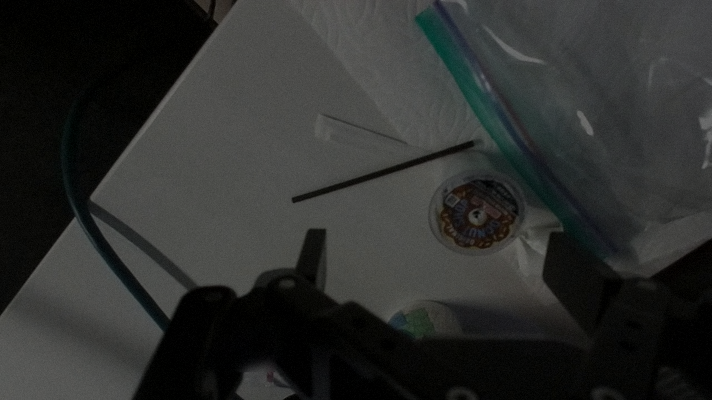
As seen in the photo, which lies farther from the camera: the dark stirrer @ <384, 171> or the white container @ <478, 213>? The dark stirrer.
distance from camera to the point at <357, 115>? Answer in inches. 9.3 inches.
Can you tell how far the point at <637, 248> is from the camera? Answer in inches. 10.3 inches.
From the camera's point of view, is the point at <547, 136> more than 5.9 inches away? Yes.
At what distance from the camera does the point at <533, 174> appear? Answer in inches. 8.8 inches.
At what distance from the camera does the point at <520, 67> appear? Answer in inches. 8.4 inches.
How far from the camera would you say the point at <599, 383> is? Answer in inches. 2.8 inches.
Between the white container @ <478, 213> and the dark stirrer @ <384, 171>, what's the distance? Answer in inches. 2.6 inches.
